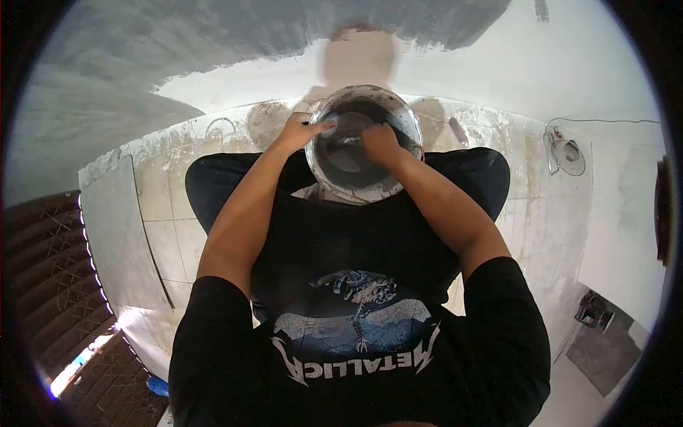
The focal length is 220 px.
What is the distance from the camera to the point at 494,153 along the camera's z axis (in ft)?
1.272

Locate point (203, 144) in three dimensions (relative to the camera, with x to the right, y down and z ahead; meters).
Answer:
(-0.690, -0.336, 0.925)

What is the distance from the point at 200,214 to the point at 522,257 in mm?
1667

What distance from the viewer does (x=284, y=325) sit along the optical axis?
0.249 m

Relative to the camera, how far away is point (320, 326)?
0.266 meters

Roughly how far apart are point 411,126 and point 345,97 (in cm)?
18.0

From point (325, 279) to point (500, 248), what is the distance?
30.9 cm

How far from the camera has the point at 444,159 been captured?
459 millimetres

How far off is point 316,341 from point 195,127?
1.148 metres

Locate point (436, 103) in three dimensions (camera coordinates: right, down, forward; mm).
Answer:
(475, -518, 899)

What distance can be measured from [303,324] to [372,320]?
9.5 cm

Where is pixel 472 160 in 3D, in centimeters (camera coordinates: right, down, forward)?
(29.0, -10.8, 40.1)

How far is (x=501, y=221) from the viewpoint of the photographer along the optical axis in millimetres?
1004

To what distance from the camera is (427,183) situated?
0.379 m

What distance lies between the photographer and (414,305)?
261 mm

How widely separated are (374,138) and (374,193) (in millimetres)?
142

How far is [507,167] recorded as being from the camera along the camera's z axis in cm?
39.7

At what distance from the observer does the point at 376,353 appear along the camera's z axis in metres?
0.213
